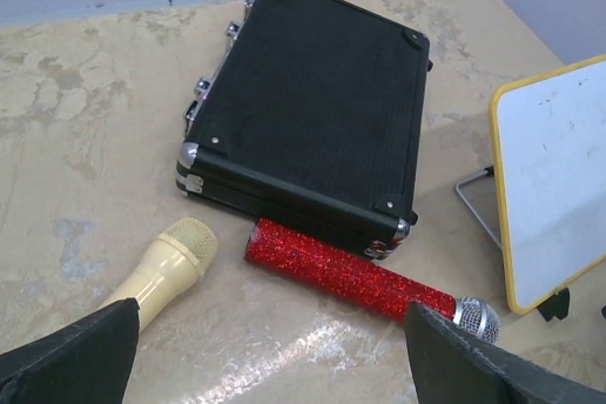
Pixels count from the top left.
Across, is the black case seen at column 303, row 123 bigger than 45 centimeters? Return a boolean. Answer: False
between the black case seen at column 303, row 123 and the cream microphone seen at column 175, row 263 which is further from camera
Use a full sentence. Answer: When the black case seen at column 303, row 123 and the cream microphone seen at column 175, row 263 are compared by camera distance, the farther is the black case.
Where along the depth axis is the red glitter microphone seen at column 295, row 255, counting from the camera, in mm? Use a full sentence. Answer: Along the camera's viewing axis, the red glitter microphone seen at column 295, row 255 is 377 millimeters out.
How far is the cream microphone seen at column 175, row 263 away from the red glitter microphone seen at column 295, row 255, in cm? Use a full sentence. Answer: Going straight from the cream microphone seen at column 175, row 263 to the red glitter microphone seen at column 295, row 255 covers 9.7 centimeters.
